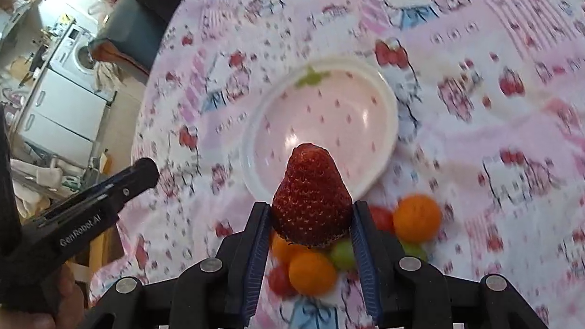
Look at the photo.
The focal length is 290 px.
Input: If a laser pointer's dot moved from the strawberry near (313, 209) to the orange near (417, 217) on a screen displaying this picture, would it travel left or right?
Output: right
Input: With equal real widths, which would appear wider in the image: the orange near (417, 217) or the strawberry near (313, 209)?
Output: the strawberry
